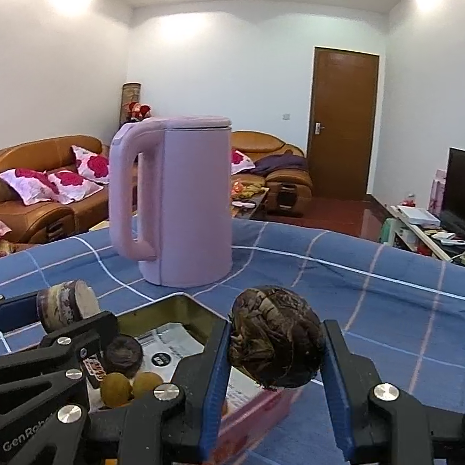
Q: Give me the depth of the brown fruit at pixel (x=277, y=338).
A: 10.2 cm
Q: What's the actual width across the brown fruit at pixel (x=277, y=338)?
A: 3.1 cm
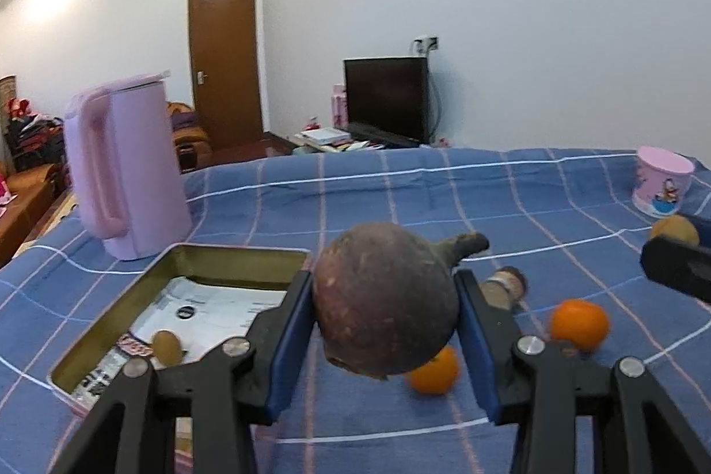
Q: Give me the depth of the pink cartoon cup at pixel (x=661, y=182).
A: 39.1 cm
Q: What's the actual width across the dark purple mangosteen at pixel (x=388, y=300)?
A: 4.2 cm
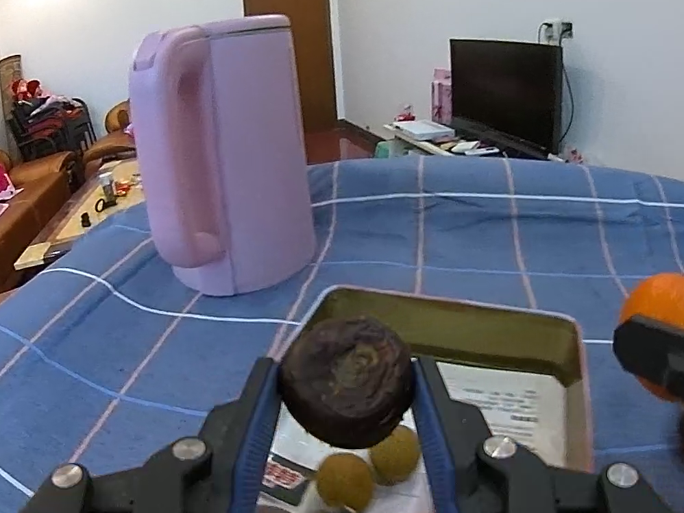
Q: Give me the depth of the pink kettle at pixel (x=227, y=157).
A: 28.4 cm
Q: What's the actual width across the dark wrinkled passion fruit at pixel (x=347, y=380)?
A: 3.7 cm
